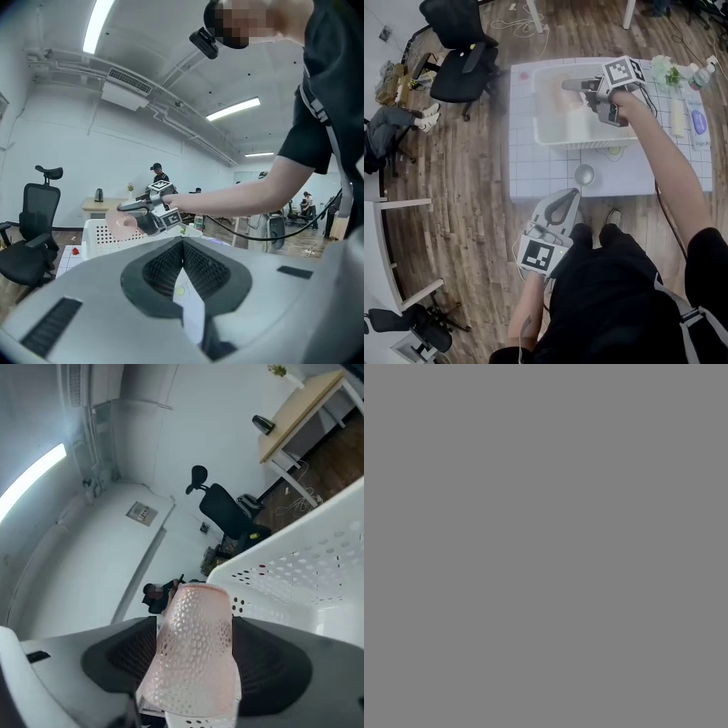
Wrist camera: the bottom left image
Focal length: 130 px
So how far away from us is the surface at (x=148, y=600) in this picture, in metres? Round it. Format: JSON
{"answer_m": 2.05}

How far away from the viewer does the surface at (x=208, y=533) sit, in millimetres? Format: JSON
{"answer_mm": 3235}

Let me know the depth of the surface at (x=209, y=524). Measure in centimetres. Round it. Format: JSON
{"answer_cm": 334}

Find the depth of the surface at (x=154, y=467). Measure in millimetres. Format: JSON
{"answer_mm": 2528}

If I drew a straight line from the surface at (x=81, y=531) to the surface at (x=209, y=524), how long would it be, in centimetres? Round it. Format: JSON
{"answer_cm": 291}

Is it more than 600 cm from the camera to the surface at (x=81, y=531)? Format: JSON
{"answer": false}

